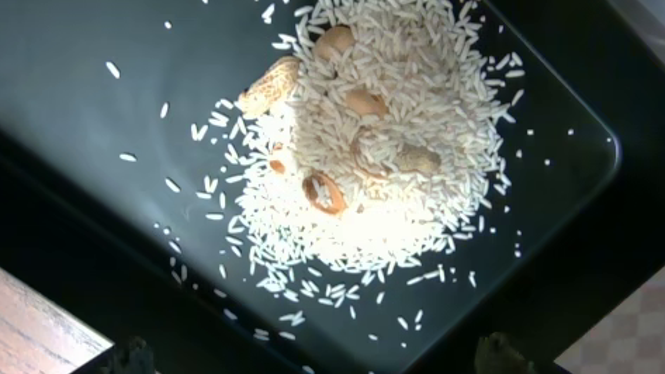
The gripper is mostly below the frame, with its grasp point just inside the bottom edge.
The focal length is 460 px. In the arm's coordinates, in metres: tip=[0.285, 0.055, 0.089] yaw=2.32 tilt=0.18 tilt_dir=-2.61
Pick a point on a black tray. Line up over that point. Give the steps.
Black tray: pixel (636, 224)
Spot straight below the gripper: (302, 217)
Offset right in the picture ~ 0.125 m
Offset up in the picture ~ 0.004 m
Picture right, in the arm's axes = (cos(yaw), sin(yaw)) = (cos(2.32), sin(2.32)) = (-0.681, 0.732)
Picture up, in the arm's axes = (-sin(yaw), cos(yaw)) = (-0.732, -0.681)
Move = offset right * picture right + offset up * picture up = 0.125 * (-0.681, 0.732) + 0.004 * (-0.732, -0.681) = (-0.088, 0.089) m
Target = tip + move = (0.285, 0.055) + (-0.088, 0.089) = (0.197, 0.144) m
Distance to move = sqrt((-0.088)**2 + 0.089**2) = 0.125 m
Lined up already (within 0.02 m)? 0.125 >= 0.02, so no
